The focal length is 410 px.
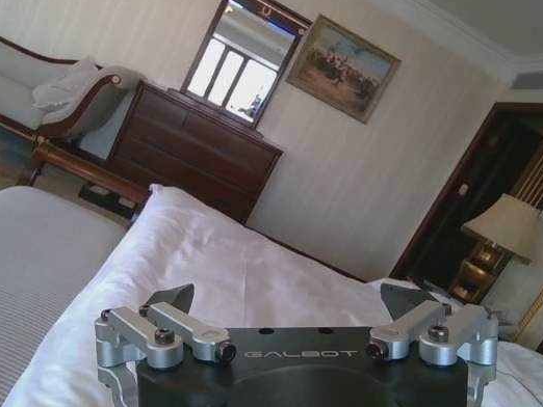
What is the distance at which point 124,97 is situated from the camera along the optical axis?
3232 mm

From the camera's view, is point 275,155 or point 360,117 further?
point 360,117

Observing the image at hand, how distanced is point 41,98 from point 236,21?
1584mm

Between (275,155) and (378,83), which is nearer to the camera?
(275,155)

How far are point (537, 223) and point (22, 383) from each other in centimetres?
289.6

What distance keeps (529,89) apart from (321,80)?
1.662m

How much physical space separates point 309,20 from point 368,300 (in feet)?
8.293

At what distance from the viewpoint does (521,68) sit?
11.459 ft

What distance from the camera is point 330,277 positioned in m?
1.662

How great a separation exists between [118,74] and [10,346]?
222.0 centimetres

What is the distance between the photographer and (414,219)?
386.9 cm

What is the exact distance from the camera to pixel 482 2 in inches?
116.76

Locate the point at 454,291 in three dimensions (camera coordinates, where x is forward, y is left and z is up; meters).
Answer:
(2.661, -1.179, -0.568)

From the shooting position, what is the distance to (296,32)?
3337mm

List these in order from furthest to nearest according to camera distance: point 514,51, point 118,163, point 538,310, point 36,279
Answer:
point 514,51
point 118,163
point 538,310
point 36,279

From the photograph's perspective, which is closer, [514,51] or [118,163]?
[118,163]

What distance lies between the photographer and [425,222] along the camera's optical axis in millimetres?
3781

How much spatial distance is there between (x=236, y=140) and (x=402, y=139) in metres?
1.550

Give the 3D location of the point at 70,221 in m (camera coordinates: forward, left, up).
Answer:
(1.395, 0.691, -0.063)

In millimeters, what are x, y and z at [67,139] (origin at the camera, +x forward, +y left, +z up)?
(3158, 1594, 499)

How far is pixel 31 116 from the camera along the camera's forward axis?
8.760ft

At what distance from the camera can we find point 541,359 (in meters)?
1.841

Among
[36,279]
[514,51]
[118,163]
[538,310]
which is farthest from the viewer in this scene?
[514,51]
